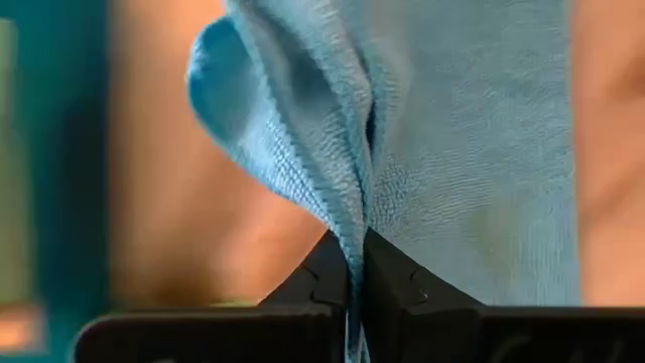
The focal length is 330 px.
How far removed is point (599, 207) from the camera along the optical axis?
0.506ft

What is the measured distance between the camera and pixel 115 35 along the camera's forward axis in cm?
18.1

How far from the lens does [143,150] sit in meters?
0.193

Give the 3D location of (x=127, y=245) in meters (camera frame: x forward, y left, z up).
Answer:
(0.210, 0.128, -0.040)

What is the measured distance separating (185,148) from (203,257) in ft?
0.221

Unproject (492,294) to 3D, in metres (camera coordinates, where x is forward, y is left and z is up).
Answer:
(0.162, -0.083, -0.055)

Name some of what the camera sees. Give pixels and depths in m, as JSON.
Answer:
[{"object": "light blue towel", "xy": [444, 151], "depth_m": 0.153}]

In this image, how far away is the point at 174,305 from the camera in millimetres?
212

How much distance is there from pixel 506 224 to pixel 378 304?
113 mm

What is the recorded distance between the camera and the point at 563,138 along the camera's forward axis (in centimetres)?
15.0

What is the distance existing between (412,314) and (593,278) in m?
0.162

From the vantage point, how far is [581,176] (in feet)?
0.502

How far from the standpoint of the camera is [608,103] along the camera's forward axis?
14.5 cm

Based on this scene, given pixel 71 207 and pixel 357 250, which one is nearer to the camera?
pixel 357 250

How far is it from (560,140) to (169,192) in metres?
0.210

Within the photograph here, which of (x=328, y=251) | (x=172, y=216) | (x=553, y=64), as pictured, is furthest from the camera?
(x=172, y=216)

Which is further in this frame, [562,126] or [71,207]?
[71,207]

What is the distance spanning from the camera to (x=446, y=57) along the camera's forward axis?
15.0cm
